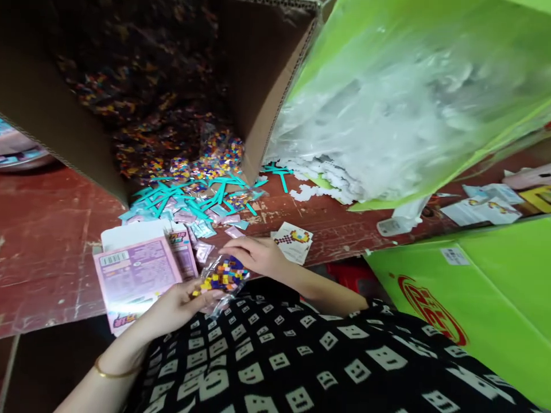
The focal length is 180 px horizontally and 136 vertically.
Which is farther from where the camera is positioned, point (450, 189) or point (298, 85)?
point (450, 189)

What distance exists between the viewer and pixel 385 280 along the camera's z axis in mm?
699

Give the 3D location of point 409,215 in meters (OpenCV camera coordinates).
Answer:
(0.421, 0.036, 0.647)

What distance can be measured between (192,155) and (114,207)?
28.8cm

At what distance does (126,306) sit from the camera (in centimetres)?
28.4

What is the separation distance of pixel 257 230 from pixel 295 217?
0.422ft

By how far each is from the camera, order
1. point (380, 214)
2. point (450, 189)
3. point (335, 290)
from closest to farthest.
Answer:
point (335, 290) → point (380, 214) → point (450, 189)

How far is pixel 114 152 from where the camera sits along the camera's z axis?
42.5 cm

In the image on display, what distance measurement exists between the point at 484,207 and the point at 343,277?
0.746 metres

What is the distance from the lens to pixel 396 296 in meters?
0.672

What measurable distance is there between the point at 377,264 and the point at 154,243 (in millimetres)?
730

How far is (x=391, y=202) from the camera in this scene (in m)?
0.504

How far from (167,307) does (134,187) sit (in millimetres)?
409

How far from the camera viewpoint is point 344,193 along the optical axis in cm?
60.7

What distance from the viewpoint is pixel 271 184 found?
591mm

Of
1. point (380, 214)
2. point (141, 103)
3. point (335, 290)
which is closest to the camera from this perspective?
point (335, 290)

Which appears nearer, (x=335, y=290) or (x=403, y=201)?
(x=335, y=290)

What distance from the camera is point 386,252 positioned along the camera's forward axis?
0.651 m

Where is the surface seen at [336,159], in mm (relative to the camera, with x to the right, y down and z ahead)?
(184, -197, 586)

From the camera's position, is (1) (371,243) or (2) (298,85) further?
(1) (371,243)

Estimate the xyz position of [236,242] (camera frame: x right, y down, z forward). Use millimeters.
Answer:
(-60, 71, 264)

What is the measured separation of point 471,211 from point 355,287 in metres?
0.664

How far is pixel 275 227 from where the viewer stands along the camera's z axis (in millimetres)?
516
